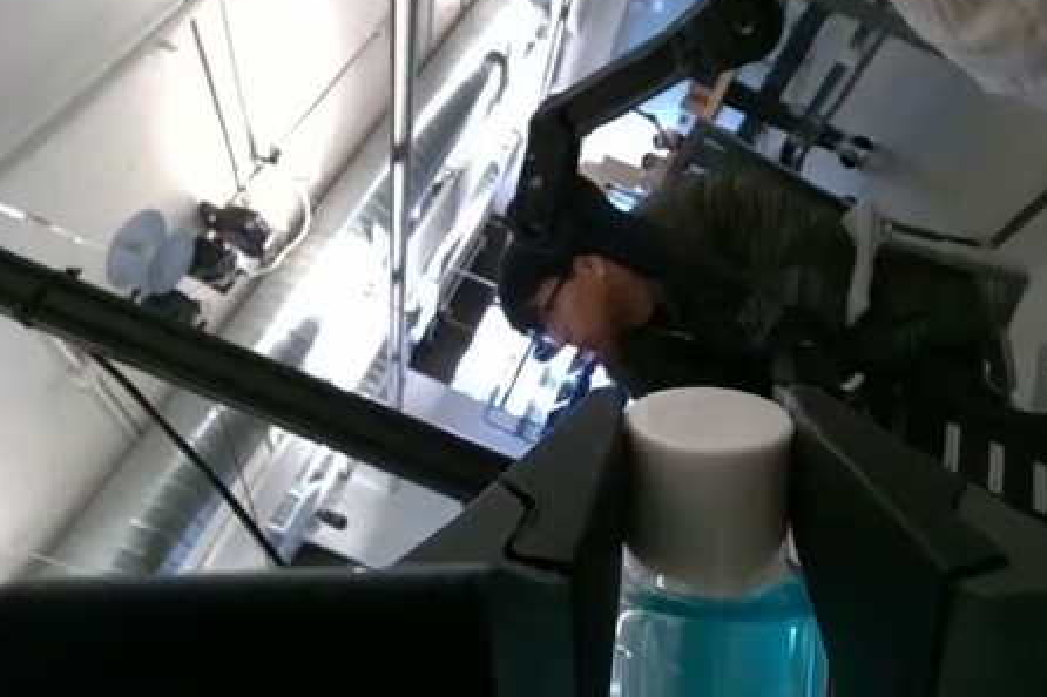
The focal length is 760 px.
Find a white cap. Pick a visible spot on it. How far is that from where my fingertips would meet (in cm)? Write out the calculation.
Where the fingertips would meet: at (705, 414), depth ≈ 11.0 cm
White cap: at (710, 435), depth ≈ 9.4 cm
Ahead = object depth − fingertip depth = 9.4 − 11.0 = -1.6 cm
Right of the fingertips ≈ -0.1 cm
Down from the fingertips ≈ 0.0 cm
Distance = √(ahead² + right² + down²) = √((-1.6)² + (-0.1)² + 0.0²) = 1.6 cm
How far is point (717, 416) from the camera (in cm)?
9.9
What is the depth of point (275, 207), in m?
4.136
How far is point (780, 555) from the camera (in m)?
0.098
